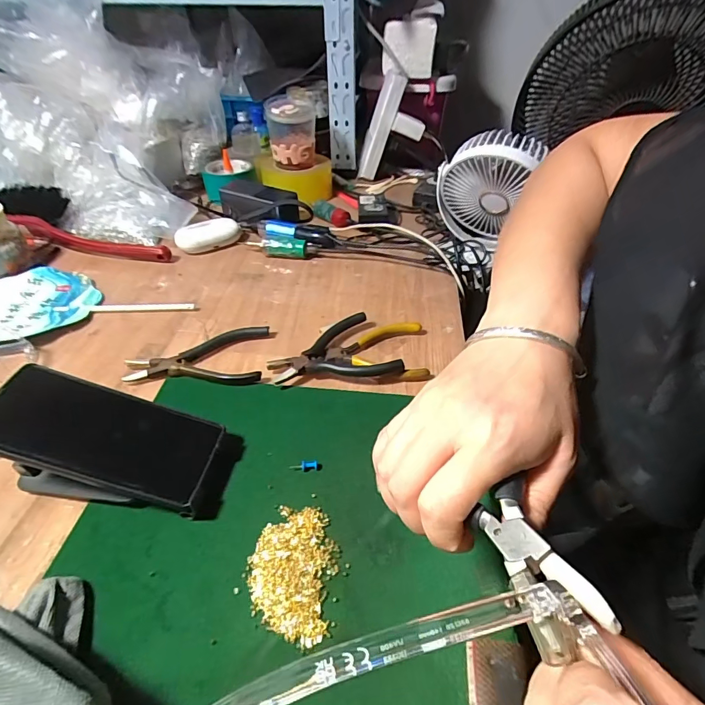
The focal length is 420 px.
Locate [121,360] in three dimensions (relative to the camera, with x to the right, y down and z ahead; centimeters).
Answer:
(-24.4, 0.8, 44.3)

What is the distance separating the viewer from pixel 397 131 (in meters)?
0.763

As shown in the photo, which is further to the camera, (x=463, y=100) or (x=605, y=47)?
(x=463, y=100)

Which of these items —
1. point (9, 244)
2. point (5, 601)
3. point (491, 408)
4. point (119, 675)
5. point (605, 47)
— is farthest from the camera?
point (605, 47)

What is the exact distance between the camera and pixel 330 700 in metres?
0.240

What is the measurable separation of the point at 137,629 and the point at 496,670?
22.1 cm

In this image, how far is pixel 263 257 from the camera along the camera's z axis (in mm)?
607

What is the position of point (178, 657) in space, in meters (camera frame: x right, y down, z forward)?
(-0.105, 0.184, 0.253)

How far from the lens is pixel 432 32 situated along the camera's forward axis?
2.407 ft

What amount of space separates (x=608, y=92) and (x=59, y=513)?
937 mm

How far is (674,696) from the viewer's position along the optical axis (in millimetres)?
119

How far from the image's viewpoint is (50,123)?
0.637 m

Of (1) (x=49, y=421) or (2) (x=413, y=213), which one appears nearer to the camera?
(1) (x=49, y=421)

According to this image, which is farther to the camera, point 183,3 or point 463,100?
point 463,100

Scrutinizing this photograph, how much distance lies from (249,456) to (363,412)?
10.9 cm

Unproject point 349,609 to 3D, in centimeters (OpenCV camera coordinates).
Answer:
(-0.2, 16.6, 27.1)

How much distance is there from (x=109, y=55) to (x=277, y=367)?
2.269 ft

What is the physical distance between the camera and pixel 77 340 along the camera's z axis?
1.534 feet

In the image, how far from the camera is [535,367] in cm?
18.9

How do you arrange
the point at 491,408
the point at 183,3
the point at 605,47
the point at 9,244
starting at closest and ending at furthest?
the point at 491,408 → the point at 9,244 → the point at 605,47 → the point at 183,3

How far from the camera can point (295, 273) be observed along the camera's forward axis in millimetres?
575

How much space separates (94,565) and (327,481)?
172 mm

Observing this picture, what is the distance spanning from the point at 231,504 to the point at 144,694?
0.385 ft
